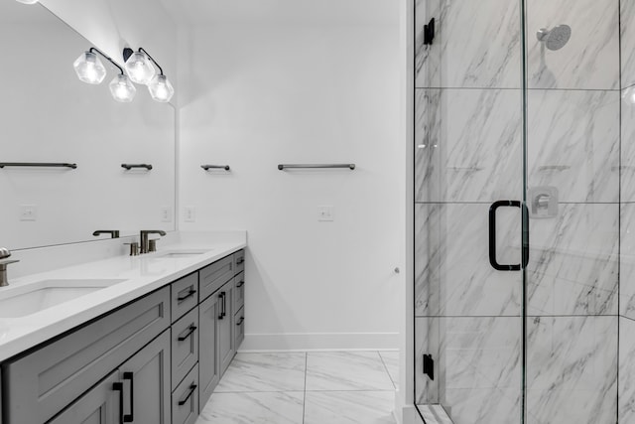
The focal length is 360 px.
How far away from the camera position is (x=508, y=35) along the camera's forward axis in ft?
3.56

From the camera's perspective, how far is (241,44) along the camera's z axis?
272cm

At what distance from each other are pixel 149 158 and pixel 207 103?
641 mm

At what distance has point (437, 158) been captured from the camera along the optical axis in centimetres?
162

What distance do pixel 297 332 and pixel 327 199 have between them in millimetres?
1033

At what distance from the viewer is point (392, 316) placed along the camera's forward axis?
272 centimetres

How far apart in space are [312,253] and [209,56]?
169 centimetres

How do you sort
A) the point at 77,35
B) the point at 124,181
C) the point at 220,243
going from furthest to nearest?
1. the point at 220,243
2. the point at 124,181
3. the point at 77,35

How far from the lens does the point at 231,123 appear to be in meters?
2.71

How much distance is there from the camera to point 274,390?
2.08 metres

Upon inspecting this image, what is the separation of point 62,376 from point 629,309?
1403mm

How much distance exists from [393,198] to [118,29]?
2.07 m

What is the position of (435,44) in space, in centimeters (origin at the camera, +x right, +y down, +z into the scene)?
(54, -76, 164)

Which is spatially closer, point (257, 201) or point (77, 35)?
point (77, 35)

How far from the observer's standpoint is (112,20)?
6.57 feet

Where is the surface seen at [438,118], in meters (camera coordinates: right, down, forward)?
(0.54, -0.42, 1.61)

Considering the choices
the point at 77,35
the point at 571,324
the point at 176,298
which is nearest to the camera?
the point at 571,324

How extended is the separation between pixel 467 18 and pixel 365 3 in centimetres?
133

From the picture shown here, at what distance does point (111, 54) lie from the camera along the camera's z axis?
2.00 metres

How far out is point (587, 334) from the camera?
95 cm

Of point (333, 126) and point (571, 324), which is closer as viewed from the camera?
point (571, 324)

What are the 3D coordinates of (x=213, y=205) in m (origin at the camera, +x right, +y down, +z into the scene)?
(-0.79, -0.05, 2.73)

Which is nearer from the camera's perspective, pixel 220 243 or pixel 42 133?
pixel 42 133
